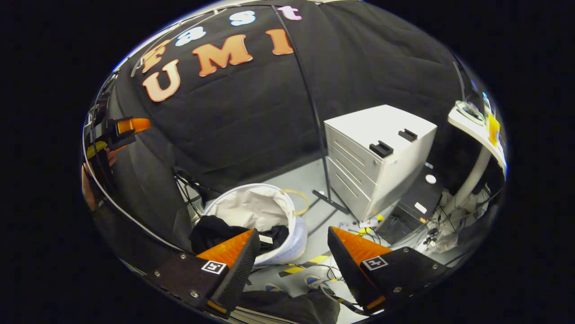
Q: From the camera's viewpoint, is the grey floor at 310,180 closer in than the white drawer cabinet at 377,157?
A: no
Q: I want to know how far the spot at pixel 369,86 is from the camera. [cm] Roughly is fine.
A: 104
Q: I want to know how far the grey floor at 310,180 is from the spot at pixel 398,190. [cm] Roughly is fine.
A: 75
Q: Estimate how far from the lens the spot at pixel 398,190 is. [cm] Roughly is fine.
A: 68
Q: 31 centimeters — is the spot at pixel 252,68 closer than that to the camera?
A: no
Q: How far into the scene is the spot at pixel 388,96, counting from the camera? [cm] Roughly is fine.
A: 113
